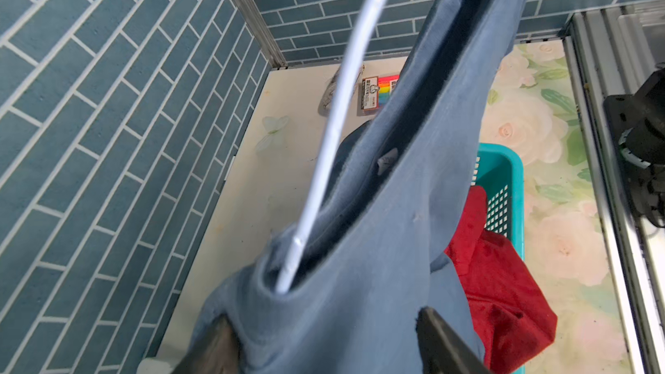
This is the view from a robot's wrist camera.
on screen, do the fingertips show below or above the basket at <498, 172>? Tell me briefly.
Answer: In the image, the fingertips are below the basket at <498, 172>.
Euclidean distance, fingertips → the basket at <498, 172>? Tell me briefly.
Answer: The gap is 39.5 cm.
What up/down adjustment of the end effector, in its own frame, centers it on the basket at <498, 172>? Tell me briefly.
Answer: Move 11.2 cm down.
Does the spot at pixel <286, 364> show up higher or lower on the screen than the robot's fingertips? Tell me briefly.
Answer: In the photo, the spot at pixel <286, 364> appears lower than the robot's fingertips.
